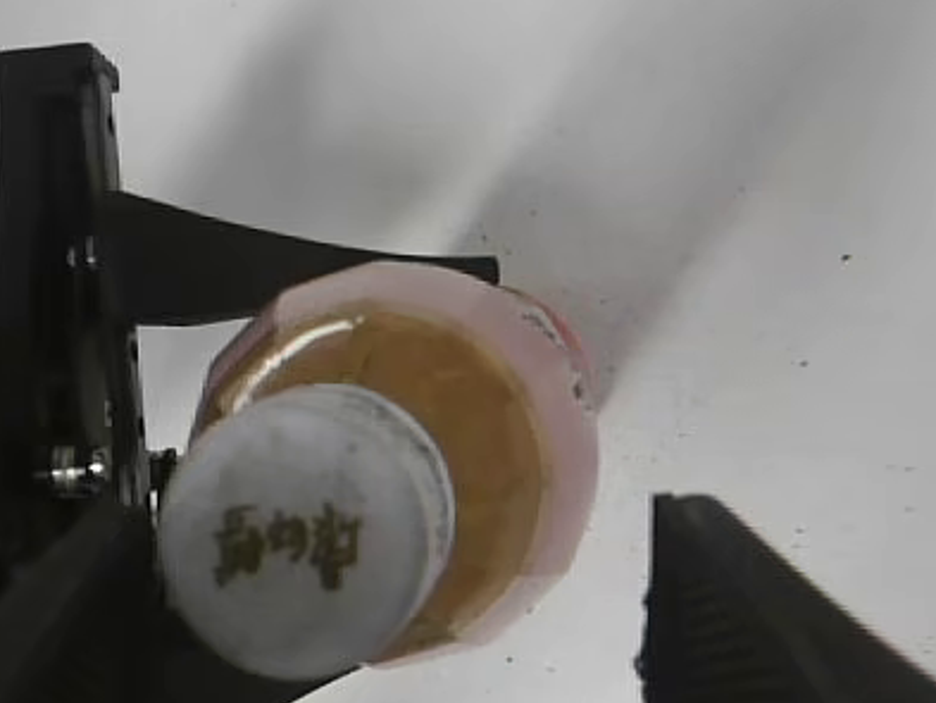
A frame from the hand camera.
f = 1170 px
Does the white cap at (306,508) come in wider than 0.05 meters?
Answer: no
How do I get the bottle at (379,494) to the location of the white cap at (306,508)? Answer in camera directions: left/right, up/down, forward/back.
Answer: left 0.007 meters, down 0.001 meters, back 0.001 meters
